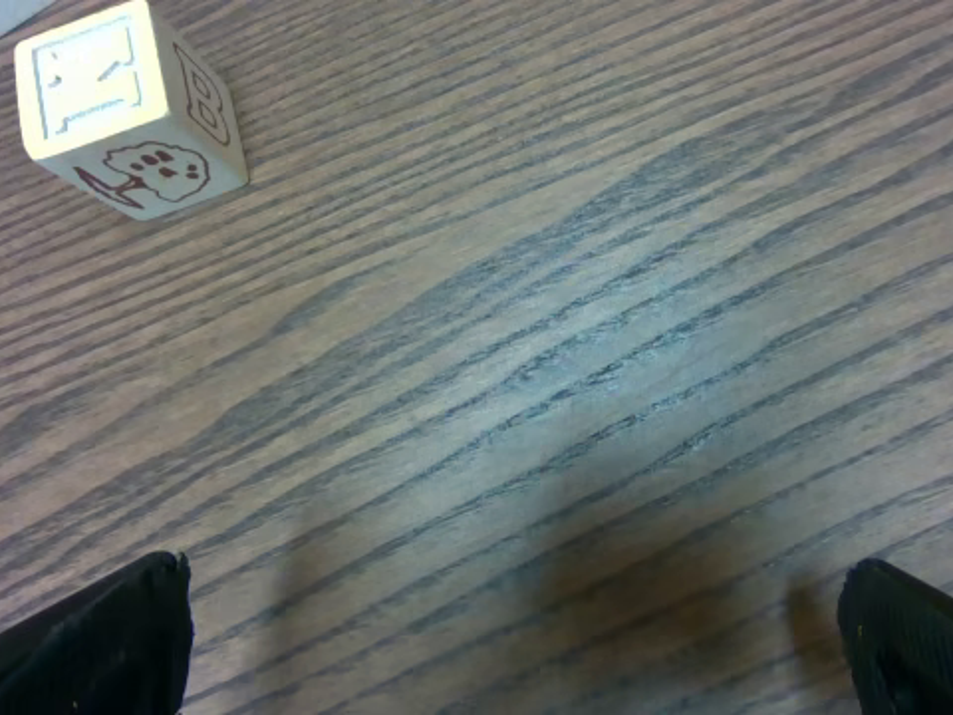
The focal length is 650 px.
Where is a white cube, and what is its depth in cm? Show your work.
Position in the image: (128, 110)
Edge pixels: (26, 148), (222, 82)
Size in pixels = √((222 - 26)² + (148 - 82)²) = 207 px
Real size ≈ 4.3 cm
Depth = focal length · real size / size in pixels = 650 · 4.3 / 207 = 13.5 cm
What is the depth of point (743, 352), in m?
0.133
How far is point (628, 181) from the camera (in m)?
0.144
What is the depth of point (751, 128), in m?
0.143
